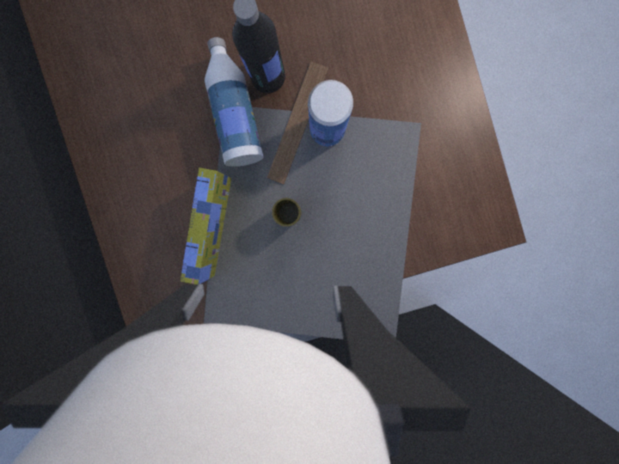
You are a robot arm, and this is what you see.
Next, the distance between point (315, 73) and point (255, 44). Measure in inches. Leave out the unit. 6
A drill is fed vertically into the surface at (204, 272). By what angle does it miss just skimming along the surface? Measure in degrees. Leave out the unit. 1
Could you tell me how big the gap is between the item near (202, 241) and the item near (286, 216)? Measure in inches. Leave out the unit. 4
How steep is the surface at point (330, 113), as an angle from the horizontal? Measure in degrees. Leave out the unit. 0
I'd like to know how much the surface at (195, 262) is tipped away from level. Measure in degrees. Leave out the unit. 0
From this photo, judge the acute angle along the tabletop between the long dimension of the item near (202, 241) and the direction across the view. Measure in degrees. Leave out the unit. 80
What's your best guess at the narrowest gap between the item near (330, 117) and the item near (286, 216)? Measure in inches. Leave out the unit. 5
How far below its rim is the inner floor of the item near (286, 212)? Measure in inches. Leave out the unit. 2
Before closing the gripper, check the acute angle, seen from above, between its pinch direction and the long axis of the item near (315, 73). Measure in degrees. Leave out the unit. 69
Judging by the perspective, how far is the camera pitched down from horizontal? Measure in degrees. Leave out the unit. 87
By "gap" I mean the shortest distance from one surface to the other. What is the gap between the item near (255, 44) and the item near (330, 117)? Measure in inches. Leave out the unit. 3
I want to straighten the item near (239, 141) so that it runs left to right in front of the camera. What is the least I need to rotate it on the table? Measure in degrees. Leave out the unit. 77
